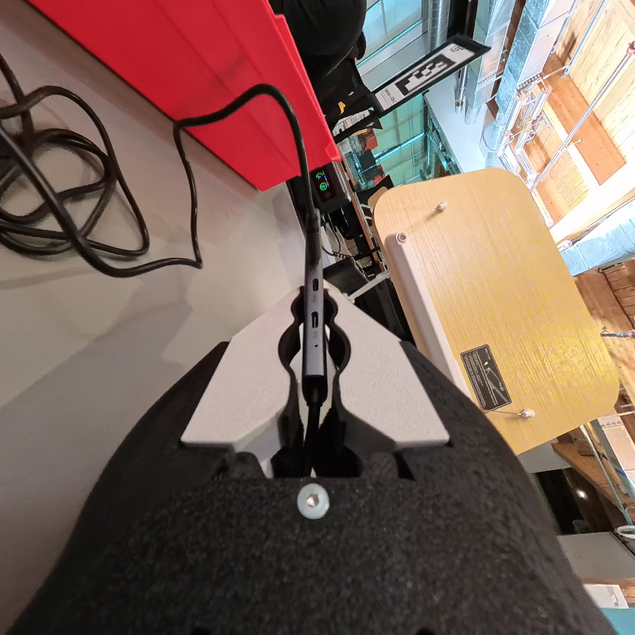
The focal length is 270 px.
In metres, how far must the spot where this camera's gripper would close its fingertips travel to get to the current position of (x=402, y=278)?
0.191

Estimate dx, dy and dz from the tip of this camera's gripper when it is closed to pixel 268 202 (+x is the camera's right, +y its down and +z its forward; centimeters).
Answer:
(-6.3, -13.4, 19.5)

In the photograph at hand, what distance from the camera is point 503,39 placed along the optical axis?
341.4 centimetres

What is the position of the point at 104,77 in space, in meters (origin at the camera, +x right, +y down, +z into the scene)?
(-0.131, -0.147, 0.164)

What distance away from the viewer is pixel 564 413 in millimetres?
310

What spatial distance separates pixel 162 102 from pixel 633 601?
6.798m

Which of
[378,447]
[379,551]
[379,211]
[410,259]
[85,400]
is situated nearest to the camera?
[379,551]

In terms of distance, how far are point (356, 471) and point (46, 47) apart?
25.1 cm

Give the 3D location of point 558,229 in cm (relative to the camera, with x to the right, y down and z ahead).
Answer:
(328.8, -120.3, 363.6)

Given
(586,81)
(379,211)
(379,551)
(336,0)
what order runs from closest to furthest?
(379,551), (379,211), (336,0), (586,81)

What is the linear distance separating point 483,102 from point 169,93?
5.935m

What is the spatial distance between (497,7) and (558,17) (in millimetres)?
752

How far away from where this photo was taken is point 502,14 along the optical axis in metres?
3.080

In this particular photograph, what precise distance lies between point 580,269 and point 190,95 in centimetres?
419.1

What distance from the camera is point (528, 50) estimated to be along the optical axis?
9.402 feet

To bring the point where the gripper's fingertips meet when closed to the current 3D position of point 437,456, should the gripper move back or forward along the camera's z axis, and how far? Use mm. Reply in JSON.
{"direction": "back", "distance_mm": 91}

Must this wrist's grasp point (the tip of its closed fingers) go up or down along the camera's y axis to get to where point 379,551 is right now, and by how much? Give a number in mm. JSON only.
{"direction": "down", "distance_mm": 54}

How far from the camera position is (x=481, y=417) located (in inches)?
2.72

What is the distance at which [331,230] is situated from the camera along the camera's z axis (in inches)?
26.97

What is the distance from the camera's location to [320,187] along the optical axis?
47.1 cm

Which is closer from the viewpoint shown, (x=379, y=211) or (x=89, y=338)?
(x=89, y=338)

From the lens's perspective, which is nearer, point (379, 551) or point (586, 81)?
point (379, 551)

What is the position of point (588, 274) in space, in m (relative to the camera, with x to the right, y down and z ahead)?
(4.158, -0.657, 4.087)

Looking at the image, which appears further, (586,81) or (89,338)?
(586,81)

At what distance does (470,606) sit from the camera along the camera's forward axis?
38 millimetres

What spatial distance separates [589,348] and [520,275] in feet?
0.401

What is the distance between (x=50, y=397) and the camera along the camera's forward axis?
0.294ft
